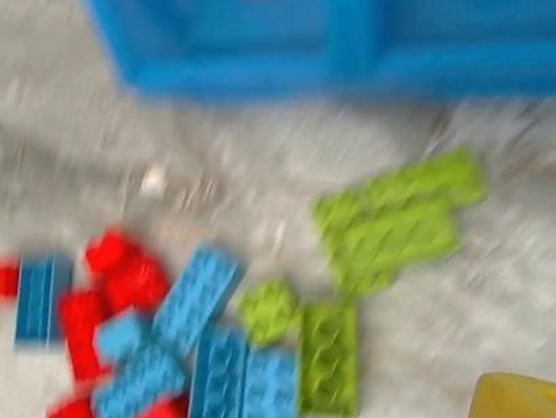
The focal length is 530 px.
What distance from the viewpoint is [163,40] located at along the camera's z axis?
368mm

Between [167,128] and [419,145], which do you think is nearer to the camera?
[419,145]

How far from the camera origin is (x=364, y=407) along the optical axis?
31.1cm

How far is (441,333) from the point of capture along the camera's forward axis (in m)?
0.309

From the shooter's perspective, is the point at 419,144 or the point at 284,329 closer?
the point at 284,329

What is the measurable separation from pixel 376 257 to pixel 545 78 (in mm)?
126

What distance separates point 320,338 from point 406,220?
3.26 inches

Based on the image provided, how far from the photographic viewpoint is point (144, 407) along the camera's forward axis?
1.073 ft

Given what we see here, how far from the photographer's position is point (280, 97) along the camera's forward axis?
0.343 meters

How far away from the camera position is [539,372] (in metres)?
0.292

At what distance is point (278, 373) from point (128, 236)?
0.151 meters

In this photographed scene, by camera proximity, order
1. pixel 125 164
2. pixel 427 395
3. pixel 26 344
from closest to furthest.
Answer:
pixel 427 395
pixel 26 344
pixel 125 164

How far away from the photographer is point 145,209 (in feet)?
1.250

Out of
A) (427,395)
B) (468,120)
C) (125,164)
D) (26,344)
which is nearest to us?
(427,395)

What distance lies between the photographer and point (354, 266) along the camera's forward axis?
0.313 metres

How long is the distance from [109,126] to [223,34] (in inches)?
4.49

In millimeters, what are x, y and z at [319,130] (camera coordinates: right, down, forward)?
(27, -52, 357)

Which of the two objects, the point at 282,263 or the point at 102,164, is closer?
the point at 282,263

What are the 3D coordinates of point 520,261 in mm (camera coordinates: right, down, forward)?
(132, 29, 306)

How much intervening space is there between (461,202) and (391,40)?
0.115 meters

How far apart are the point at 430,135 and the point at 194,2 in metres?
0.207

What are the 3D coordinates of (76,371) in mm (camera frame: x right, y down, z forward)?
(-136, 110, 345)

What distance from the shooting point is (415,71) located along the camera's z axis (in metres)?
0.290
